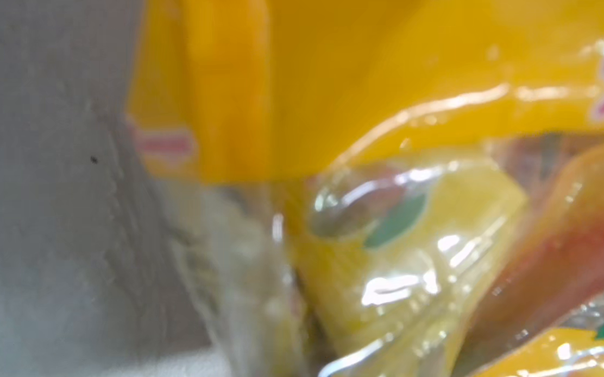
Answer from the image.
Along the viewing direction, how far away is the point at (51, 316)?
It's roughly 3.8 inches from the lens.

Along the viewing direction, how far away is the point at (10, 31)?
It's roughly 3.2 inches from the lens.

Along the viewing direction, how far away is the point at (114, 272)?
It's roughly 3.9 inches from the lens.

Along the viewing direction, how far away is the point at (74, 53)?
It's roughly 3.3 inches from the lens.

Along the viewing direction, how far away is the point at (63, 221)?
It's roughly 3.7 inches from the lens.

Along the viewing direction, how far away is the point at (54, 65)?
It's roughly 3.3 inches from the lens.

